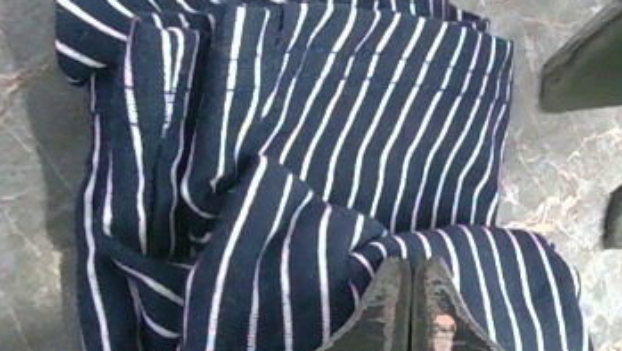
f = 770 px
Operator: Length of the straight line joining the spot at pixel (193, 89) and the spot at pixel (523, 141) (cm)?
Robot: Roughly 10.9 centimeters.
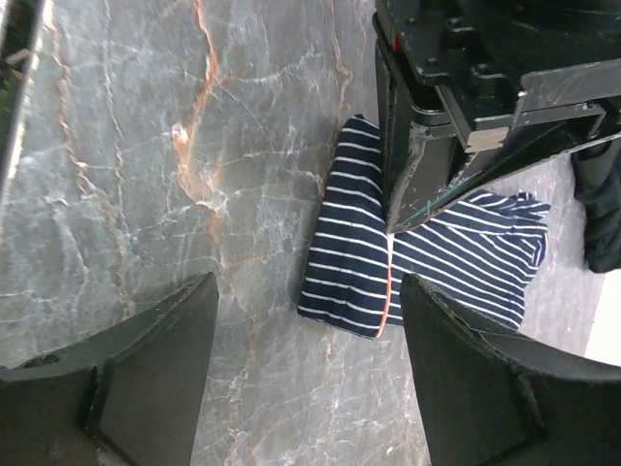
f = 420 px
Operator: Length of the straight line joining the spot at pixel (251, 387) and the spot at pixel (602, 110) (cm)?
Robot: Roughly 15.9 centimeters.
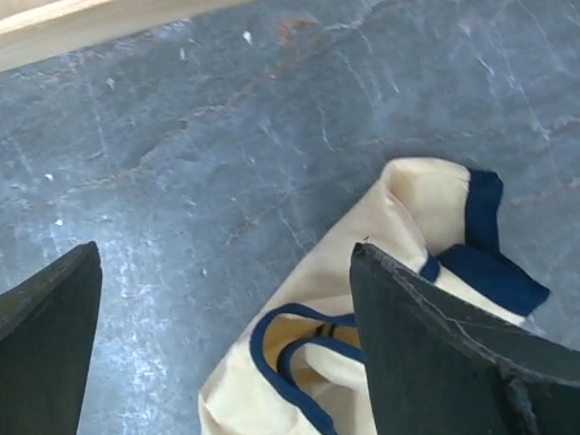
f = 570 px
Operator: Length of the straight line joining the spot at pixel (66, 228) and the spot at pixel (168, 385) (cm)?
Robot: Roughly 9.5 centimeters.
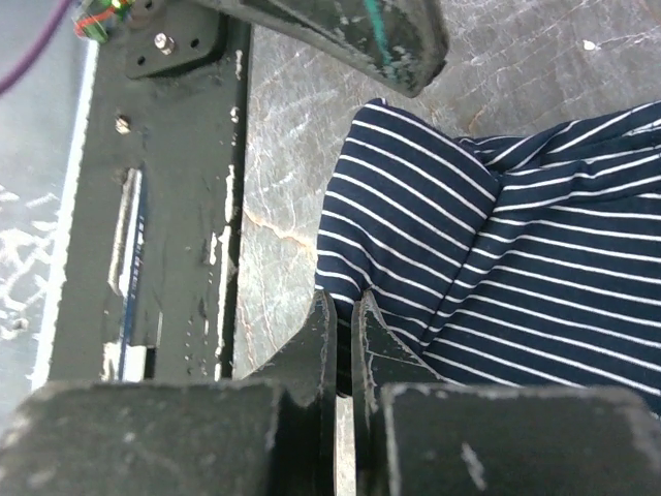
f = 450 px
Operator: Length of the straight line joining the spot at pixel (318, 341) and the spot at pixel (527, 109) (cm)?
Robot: Roughly 13.4 centimeters.
